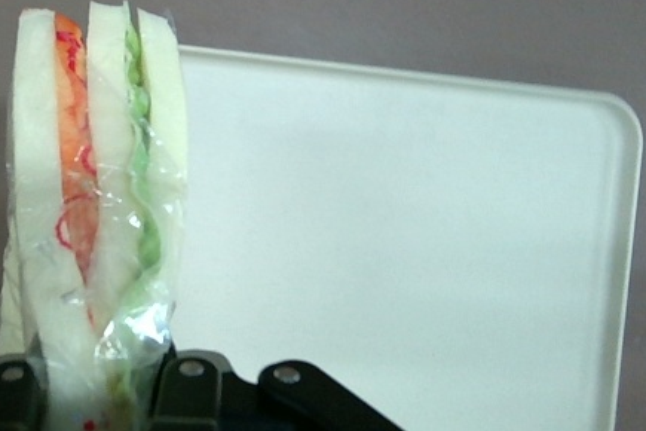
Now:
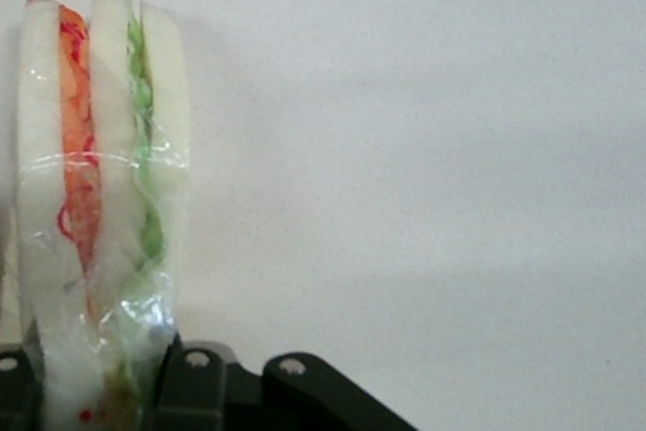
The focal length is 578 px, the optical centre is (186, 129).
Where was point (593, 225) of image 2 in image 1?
[435, 273]
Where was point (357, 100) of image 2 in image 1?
[323, 178]
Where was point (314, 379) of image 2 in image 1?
on the gripper
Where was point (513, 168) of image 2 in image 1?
[399, 233]
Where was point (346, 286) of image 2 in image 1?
[296, 279]
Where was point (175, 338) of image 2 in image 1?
on the gripper
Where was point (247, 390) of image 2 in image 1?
on the gripper
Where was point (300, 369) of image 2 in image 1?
on the gripper
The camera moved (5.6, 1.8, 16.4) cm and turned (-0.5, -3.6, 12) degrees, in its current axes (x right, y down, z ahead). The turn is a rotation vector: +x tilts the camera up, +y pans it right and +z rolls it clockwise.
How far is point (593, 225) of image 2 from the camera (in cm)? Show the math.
Match in image 1: (435, 273)
Lens distortion: small
Corrected for the turn = (435, 273) rotated by (0.5, 3.6, -12) degrees = (504, 212)
Parallax in x = 504 - 593 = -89 px
Pixels from centre = 504 - 186 = 318 px
Depth = (focal length * move right - pixels from centre * move ahead) / parallax = (578 * 5.6 - 318 * 16.4) / (-89) = (3236.8 - 5215.2) / (-89) = -1978.4 / (-89) = 22.2 cm
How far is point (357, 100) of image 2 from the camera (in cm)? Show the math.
Match in image 1: (323, 178)
Lens distortion: small
Corrected for the turn = (323, 178) rotated by (0.5, 3.6, -12) degrees = (369, 140)
Parallax in y = 140 - 100 = 40 px
Pixels from centre = 140 - 129 = 11 px
Depth = (focal length * move down - pixels from centre * move ahead) / parallax = (578 * 1.8 - 11 * 16.4) / 40 = (1040.4 - 180.4) / 40 = 860 / 40 = 21.5 cm
